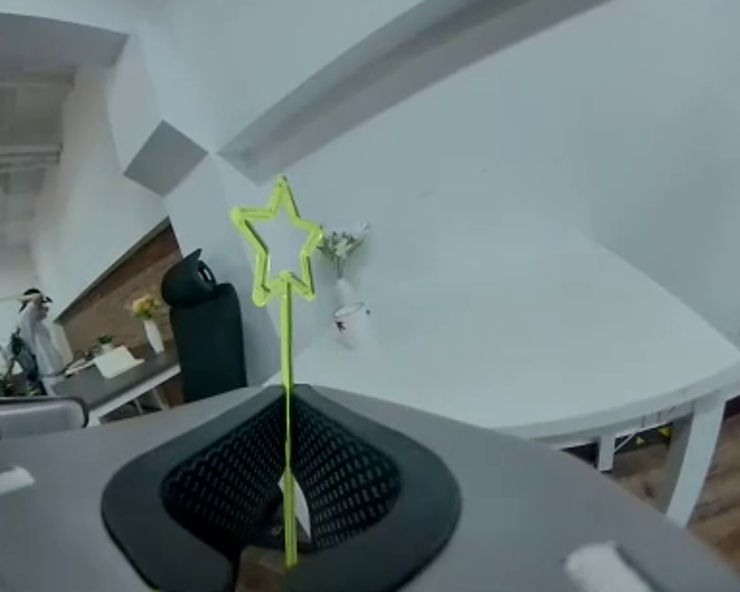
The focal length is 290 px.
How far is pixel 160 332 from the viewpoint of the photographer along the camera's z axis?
1.565 metres

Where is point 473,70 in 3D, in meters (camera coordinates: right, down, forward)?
(0.321, -0.594, 0.671)

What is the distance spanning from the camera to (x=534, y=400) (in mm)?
365

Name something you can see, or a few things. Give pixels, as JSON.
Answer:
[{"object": "star stick", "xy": [290, 353]}]

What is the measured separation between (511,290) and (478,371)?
0.318 metres

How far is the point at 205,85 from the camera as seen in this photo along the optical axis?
2.521 feet

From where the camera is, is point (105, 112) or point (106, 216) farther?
point (106, 216)

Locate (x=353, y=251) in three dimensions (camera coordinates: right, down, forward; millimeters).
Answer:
(-53, -149, 989)

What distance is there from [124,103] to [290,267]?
0.995 meters

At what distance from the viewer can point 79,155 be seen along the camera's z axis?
137.8 centimetres

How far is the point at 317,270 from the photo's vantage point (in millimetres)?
1066

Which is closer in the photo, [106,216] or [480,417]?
[480,417]

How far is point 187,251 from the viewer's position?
1051 mm

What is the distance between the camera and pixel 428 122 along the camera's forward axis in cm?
76.4

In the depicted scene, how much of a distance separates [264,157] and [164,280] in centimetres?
62.0

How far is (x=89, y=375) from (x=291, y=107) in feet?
6.320

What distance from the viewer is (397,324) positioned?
30.54 inches

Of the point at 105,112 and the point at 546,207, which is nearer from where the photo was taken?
the point at 546,207
